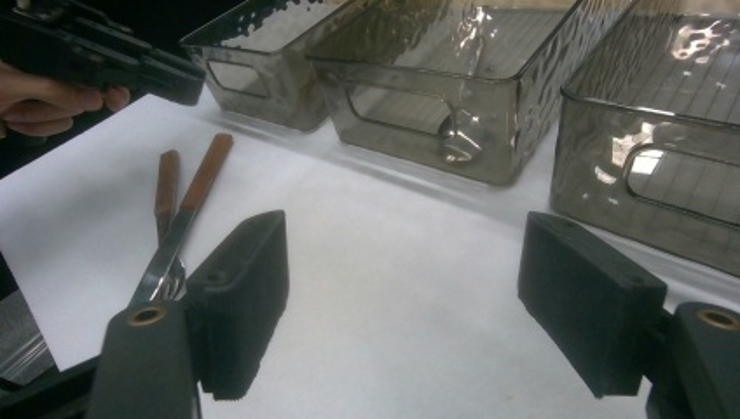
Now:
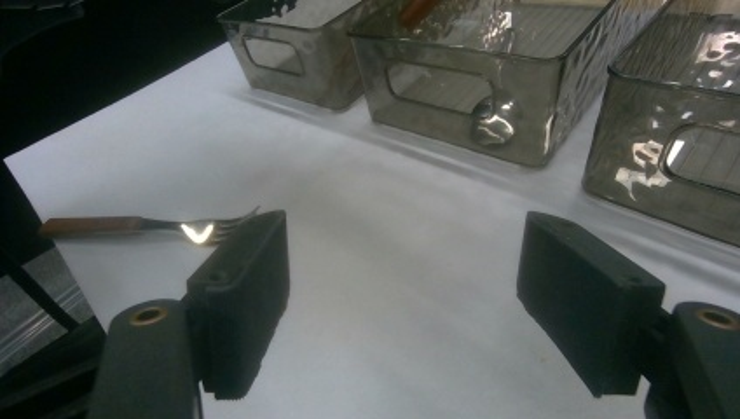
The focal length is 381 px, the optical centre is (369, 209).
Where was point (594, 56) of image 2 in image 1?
[555, 69]
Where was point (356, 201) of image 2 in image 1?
[324, 229]
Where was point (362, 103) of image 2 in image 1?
[329, 124]
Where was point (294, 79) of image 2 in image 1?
[261, 101]
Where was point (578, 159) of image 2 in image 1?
[547, 174]
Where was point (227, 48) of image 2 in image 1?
hidden
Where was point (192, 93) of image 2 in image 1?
[163, 118]
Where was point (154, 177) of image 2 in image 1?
[123, 210]
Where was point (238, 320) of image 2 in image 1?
on the gripper
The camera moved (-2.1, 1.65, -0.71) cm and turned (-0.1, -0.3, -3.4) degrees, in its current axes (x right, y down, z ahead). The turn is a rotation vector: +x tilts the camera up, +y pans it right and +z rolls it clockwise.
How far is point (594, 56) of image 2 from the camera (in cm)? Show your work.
In image 1: (555, 69)
Lens distortion: small
Without the rotation = (555, 69) rotated by (0.1, 0.3, 3.4) degrees = (566, 79)
Disparity in x = 566 - 594 = -28 px
Pixels from centre = 566 - 369 = 197 px
Depth = (focal length × move right - pixels from centre × move ahead) / disparity = (381 × (-2.1) - 197 × (-0.71)) / (-28) = (-800.1 - (-139.87)) / (-28) = -660.23 / (-28) = 23.6 cm
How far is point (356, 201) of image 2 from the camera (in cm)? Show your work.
In image 1: (324, 229)
Lens distortion: small
Without the rotation = (324, 229) rotated by (0.1, 0.3, 3.4) degrees = (325, 226)
Disparity in x = 325 - 356 = -31 px
Pixels from centre = 325 - 369 = -44 px
Depth = (focal length × move right - pixels from centre × move ahead) / disparity = (381 × (-2.1) - (-44) × (-0.71)) / (-31) = (-800.1 - 31.24) / (-31) = -831.34 / (-31) = 26.8 cm
